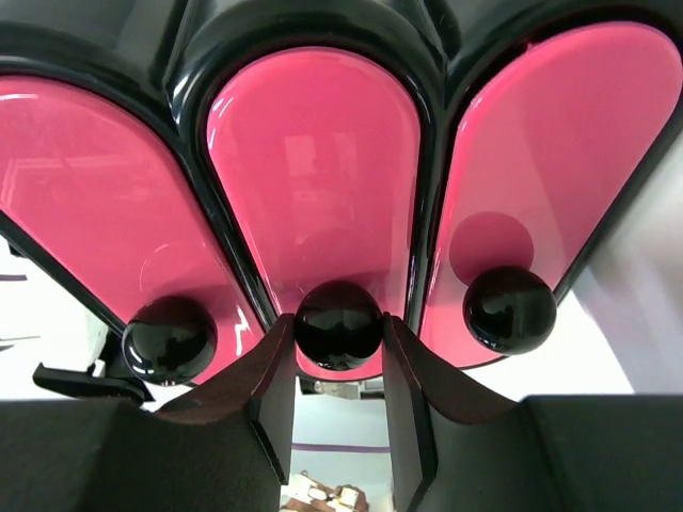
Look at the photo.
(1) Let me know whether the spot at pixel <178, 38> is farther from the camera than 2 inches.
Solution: Yes
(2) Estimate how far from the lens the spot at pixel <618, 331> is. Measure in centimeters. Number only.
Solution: 13.9
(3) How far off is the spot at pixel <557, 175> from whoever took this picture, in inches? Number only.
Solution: 4.3
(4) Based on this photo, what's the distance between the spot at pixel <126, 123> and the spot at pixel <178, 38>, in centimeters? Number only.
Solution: 2.1
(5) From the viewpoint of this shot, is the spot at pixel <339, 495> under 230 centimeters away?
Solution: Yes
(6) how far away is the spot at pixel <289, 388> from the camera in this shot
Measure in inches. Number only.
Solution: 4.7
